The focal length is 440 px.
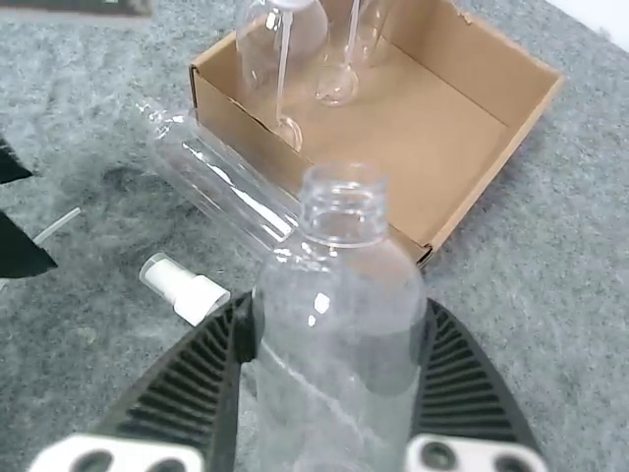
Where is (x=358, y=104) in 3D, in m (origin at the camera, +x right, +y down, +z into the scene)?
(0.024, -0.090, 0.303)

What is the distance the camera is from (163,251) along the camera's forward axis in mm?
237

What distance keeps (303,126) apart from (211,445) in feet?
0.769

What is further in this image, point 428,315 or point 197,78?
point 197,78

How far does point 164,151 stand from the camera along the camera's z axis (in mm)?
260

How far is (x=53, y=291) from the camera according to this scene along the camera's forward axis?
0.721 feet

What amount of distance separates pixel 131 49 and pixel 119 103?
4.6 centimetres

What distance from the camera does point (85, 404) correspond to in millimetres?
202

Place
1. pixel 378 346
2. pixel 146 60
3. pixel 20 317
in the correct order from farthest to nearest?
pixel 146 60 → pixel 20 317 → pixel 378 346

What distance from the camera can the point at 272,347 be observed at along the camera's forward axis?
122mm

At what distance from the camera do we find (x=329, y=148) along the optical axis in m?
0.284

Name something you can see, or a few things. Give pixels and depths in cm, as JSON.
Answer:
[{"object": "open-necked bottle", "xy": [339, 247], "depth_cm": 12.2}, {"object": "cardboard box", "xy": [472, 109], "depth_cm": 31.9}]

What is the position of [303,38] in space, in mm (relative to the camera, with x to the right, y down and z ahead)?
(-9, -91, 205)

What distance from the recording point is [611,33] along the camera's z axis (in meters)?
0.378

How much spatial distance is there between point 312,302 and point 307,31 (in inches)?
5.49

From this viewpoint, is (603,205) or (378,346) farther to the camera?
(603,205)

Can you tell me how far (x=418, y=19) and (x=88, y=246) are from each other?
0.254 m

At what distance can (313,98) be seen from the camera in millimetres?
298
